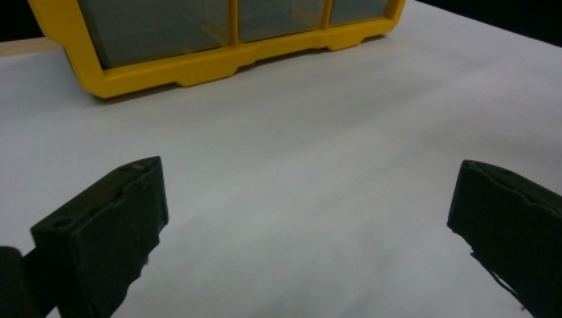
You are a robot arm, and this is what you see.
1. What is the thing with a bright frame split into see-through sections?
It looks like a storage case or organizer with clear compartments.
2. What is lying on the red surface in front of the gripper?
The surface isn't red; it is white or pale grey, and the area between the gripper's fingers is empty.
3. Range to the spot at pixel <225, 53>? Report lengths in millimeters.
270mm
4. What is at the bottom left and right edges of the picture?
dark gripper fingers
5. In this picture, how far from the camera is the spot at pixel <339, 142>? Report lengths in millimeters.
227mm
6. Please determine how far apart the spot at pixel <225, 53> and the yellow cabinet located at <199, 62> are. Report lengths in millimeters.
28mm
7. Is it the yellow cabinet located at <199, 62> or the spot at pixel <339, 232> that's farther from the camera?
The yellow cabinet located at <199, 62>
